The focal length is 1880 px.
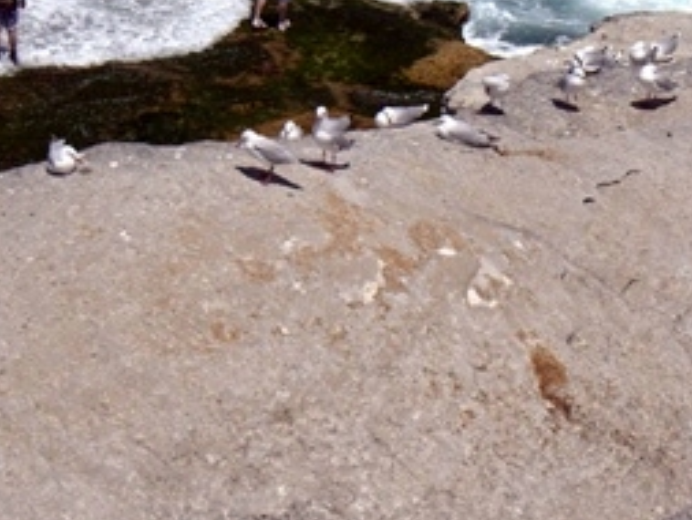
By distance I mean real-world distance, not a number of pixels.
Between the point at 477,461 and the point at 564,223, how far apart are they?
441cm

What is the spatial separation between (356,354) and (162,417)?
2.30m

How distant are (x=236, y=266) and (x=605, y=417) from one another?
14.2 feet

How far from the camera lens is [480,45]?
35.5m

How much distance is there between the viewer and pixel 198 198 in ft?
68.8

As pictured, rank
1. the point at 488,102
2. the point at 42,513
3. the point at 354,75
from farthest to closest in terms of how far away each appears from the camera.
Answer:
the point at 354,75, the point at 488,102, the point at 42,513

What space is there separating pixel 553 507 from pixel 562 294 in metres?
2.87

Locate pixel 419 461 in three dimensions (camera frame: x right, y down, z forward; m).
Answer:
(0.76, 2.06, 19.41)

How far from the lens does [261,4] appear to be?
32833 mm

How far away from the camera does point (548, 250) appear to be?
21.9m

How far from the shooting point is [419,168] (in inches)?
911

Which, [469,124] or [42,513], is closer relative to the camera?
[42,513]

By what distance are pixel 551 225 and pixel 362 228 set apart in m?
2.92

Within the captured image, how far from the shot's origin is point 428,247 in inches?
832

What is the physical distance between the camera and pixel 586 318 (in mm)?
21422

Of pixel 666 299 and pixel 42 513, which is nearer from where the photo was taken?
pixel 42 513

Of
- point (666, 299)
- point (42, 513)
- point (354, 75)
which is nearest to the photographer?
point (42, 513)

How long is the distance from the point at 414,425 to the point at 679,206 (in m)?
5.85

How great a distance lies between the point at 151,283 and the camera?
1985 centimetres

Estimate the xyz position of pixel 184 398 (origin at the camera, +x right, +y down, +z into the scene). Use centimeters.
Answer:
(-161, 138, 1899)

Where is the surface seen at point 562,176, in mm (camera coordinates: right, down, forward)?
(2752, -1062, 23870)

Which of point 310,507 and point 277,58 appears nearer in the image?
point 310,507

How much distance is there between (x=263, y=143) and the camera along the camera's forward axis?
21.4 meters
